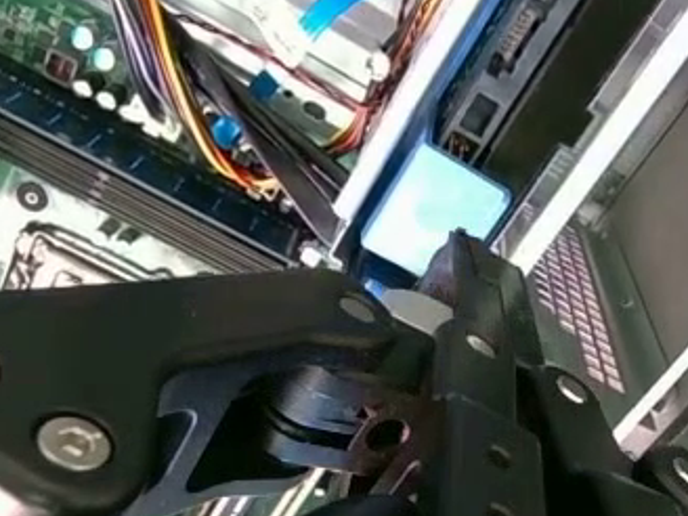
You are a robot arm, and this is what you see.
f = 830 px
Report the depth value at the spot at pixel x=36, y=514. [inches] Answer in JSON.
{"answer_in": 3}
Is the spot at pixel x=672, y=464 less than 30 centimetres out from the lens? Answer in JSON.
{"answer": true}
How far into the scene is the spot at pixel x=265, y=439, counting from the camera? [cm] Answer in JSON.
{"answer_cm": 11}
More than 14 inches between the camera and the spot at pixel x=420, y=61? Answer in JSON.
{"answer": false}
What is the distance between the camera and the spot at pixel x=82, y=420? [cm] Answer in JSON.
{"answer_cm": 8}
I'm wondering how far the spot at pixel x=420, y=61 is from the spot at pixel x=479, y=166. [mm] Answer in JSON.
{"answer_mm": 24}
